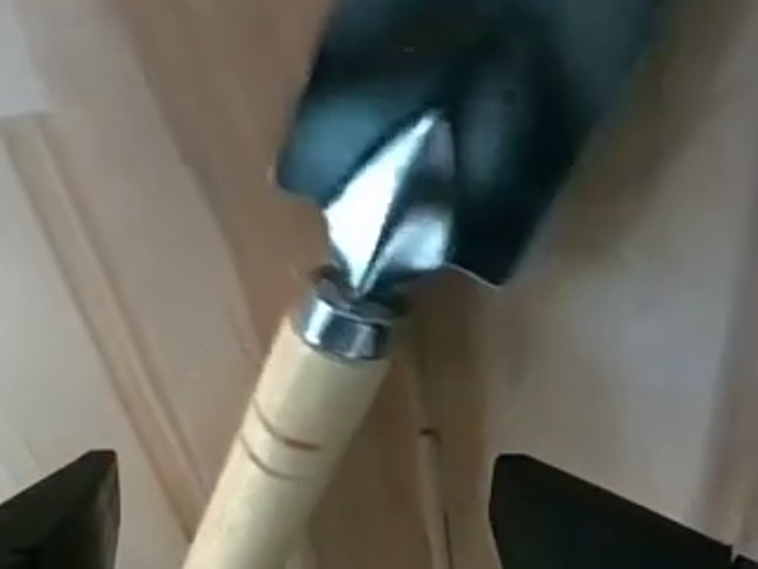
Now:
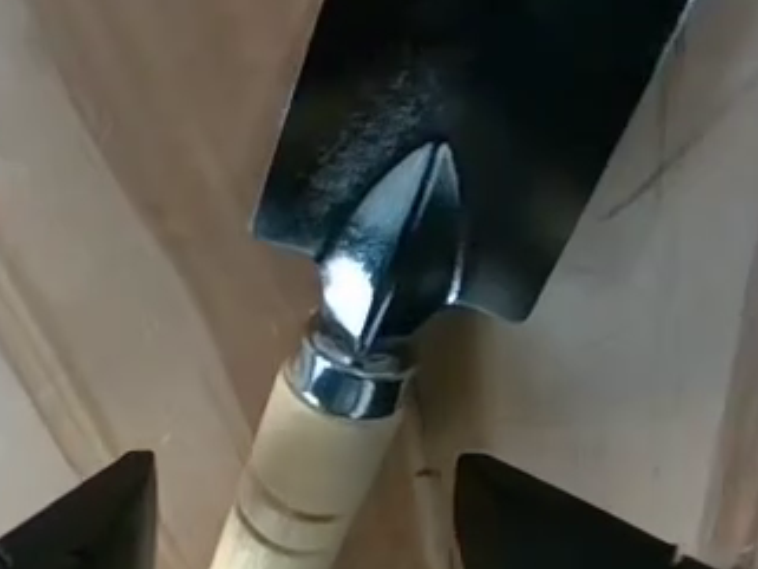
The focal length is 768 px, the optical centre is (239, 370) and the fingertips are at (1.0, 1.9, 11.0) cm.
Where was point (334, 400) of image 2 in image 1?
[333, 341]
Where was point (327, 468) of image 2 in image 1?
[321, 402]
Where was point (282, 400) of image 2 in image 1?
[286, 337]
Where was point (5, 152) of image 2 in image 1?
[74, 94]
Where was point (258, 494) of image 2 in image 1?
[258, 421]
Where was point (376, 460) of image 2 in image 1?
[367, 399]
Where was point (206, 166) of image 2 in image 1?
[242, 125]
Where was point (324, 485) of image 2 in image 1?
[317, 417]
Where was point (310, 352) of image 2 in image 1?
[314, 296]
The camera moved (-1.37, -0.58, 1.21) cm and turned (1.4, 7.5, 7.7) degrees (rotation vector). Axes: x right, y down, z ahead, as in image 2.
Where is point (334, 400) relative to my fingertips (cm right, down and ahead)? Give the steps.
In image 1: (333, 341)
Lens distortion: small
With the camera's turn undone = (333, 341) rotated by (-1.4, -7.5, -7.7) degrees = (229, 354)
Shift in x = 229 − 334 = -105 px
Pixels from centre = 229 − 239 = -10 px
Depth = (focal length × move right − pixels from centre × move ahead) / shift = (768 × (-1.37) − (-10) × 1.21) / (-105) = (-1052.16 − (-12.1)) / (-105) = -1040.06 / (-105) = 9.9 cm
Right of the camera = (x − centre x) × depth / focal length = (334 − 239) × 9.9 / 768 = 1.2 cm
Down from the camera = (y − centre y) × depth / focal length = (400 − 370) × 9.9 / 768 = 0.4 cm
Offset = (right, down, depth) − fingertips = (1.2, 0.4, 9.9) − (1.0, 1.9, 11.0) = (0.2, -1.5, -1.1) cm
Between the fingers? maybe
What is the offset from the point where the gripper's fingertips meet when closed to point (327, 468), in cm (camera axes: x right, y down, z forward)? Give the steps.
In image 1: (321, 402)
Lens distortion: small
With the camera's turn undone = (321, 402) rotated by (-1.4, -7.5, -7.7) degrees = (225, 416)
Shift in x = 225 − 327 = -102 px
Pixels from centre = 225 − 239 = -14 px
Depth = (focal length × move right − pixels from centre × move ahead) / shift = (768 × (-1.37) − (-14) × 1.21) / (-102) = (-1052.16 − (-16.94)) / (-102) = -1035.22 / (-102) = 10.1 cm
Right of the camera = (x − centre x) × depth / focal length = (327 − 239) × 10.1 / 768 = 1.2 cm
Down from the camera = (y − centre y) × depth / focal length = (468 − 370) × 10.1 / 768 = 1.3 cm
Offset = (right, down, depth) − fingertips = (1.2, 1.3, 10.1) − (1.0, 1.9, 11.0) = (0.2, -0.6, -0.9) cm
Between the fingers? yes
